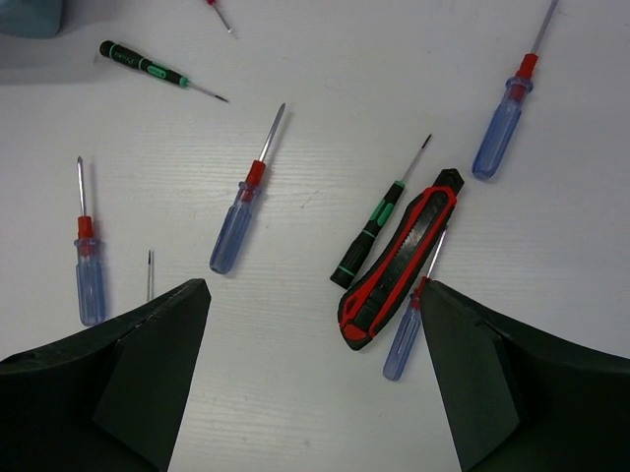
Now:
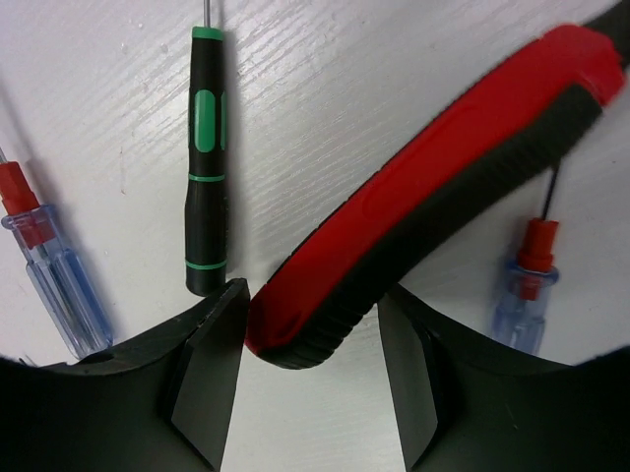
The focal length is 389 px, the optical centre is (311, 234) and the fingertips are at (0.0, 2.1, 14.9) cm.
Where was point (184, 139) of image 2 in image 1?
[353, 206]
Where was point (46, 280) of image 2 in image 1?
[231, 221]
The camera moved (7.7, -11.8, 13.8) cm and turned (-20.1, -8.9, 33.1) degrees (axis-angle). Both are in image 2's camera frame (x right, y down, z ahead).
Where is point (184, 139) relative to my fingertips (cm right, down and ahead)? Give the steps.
In image 1: (353, 206)
Lens distortion: small
Without the rotation = (353, 206) rotated by (20.1, 8.9, -33.1) degrees = (353, 24)
Parallax in x = 353 − 184 = 169 px
Pixels from centre = 353 − 311 = 42 px
Depth = (focal length × move right − pixels from centre × move ahead) / parallax = (389 × 7.7 − 42 × 13.8) / 169 = (2995.3 − 579.6) / 169 = 2415.7 / 169 = 14.3 cm
Right of the camera = (x − centre x) × depth / focal length = (184 − 311) × 14.3 / 389 = -4.7 cm
Down from the camera = (y − centre y) × depth / focal length = (139 − 234) × 14.3 / 389 = -3.5 cm
Offset = (right, down, depth) − fingertips = (-4.7, -3.5, 14.3) − (0.0, 2.1, 14.9) = (-4.7, -5.6, -0.6) cm
Between the fingers? no
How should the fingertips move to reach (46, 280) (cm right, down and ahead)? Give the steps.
In image 1: (231, 221)
Lens distortion: small
Without the rotation = (231, 221) rotated by (20.1, 8.9, -33.1) degrees = (254, 118)
Parallax in x = 254 − 46 = 208 px
Pixels from centre = 254 − 311 = -57 px
Depth = (focal length × move right − pixels from centre × move ahead) / parallax = (389 × 7.7 − (-57) × 13.8) / 208 = (2995.3 − (-786.6)) / 208 = 3781.9 / 208 = 18.2 cm
Right of the camera ≈ -12.6 cm
Down from the camera ≈ 2.2 cm
Offset = (right, down, depth) − fingertips = (-12.6, 2.2, 18.2) − (0.0, 2.1, 14.9) = (-12.6, 0.1, 3.3) cm
Between the fingers? no
